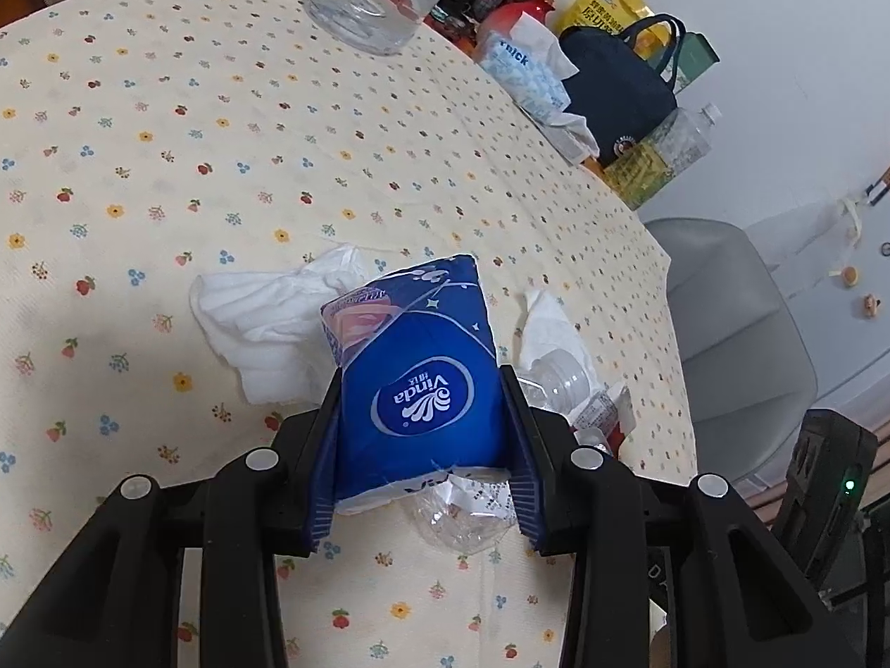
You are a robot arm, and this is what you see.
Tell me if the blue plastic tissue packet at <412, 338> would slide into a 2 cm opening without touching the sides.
no

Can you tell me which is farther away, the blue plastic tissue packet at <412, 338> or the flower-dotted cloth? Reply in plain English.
Out of the blue plastic tissue packet at <412, 338> and the flower-dotted cloth, the one further from the camera is the flower-dotted cloth.

